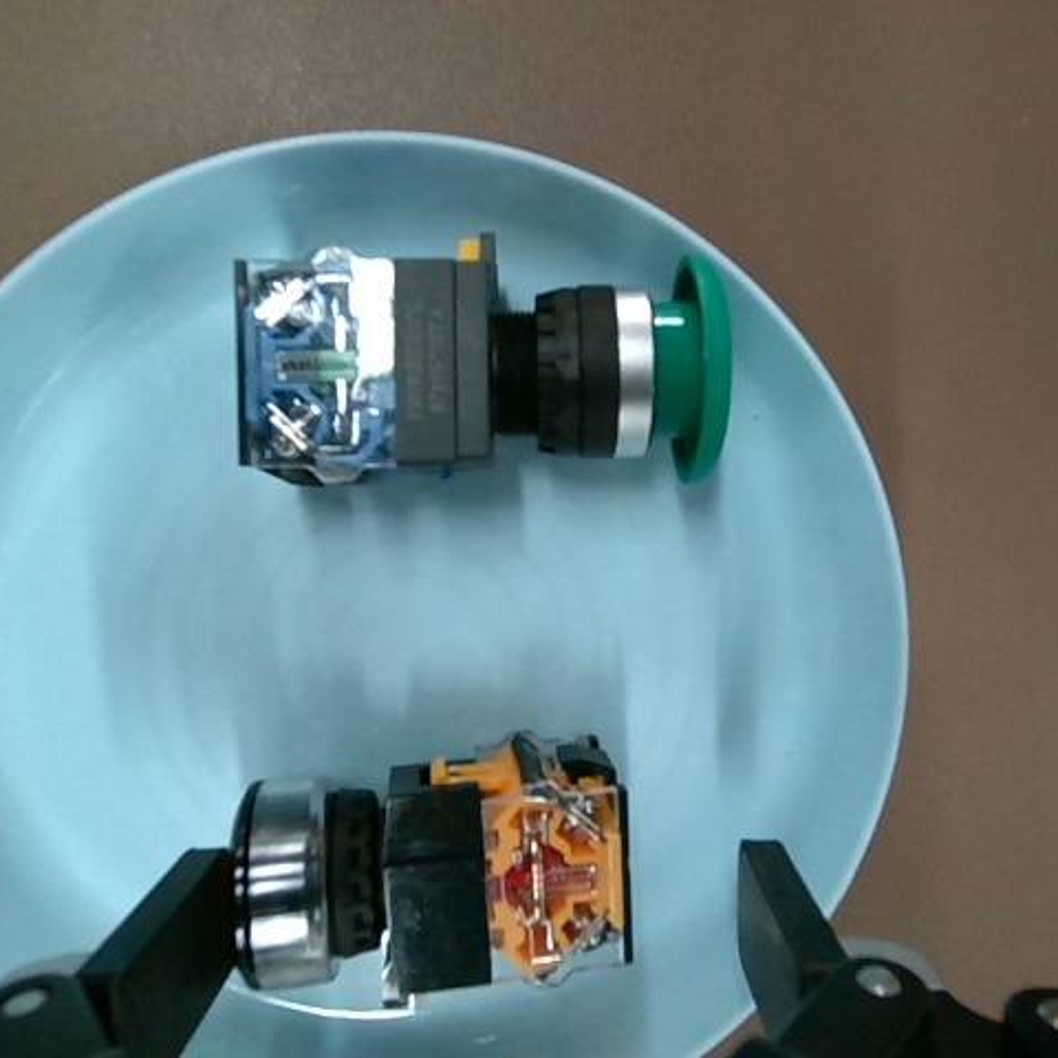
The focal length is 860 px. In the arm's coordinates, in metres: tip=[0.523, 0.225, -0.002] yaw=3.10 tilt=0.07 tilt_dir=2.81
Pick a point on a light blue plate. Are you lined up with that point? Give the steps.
Light blue plate: at (109, 627)
Spot straight below the gripper: (491, 861)
Gap right in the image: about -0.071 m
Gap up in the image: about 0.047 m
Image right, in the arm's axes = (cos(yaw), sin(yaw)) = (cos(3.10), sin(3.10)) = (-0.999, 0.042)
Image up, in the arm's axes = (-sin(yaw), cos(yaw)) = (-0.042, -0.999)
Move = gap right * image right + gap up * image up = -0.071 * (-0.999, 0.042) + 0.047 * (-0.042, -0.999) = (0.069, -0.050) m
Goal = tip + move = (0.523, 0.225) + (0.069, -0.050) = (0.592, 0.175) m
Distance to move = sqrt(0.069^2 + (-0.050)^2) = 0.085 m
Lined up (within 0.02 m)? 0.085 >= 0.02, so no
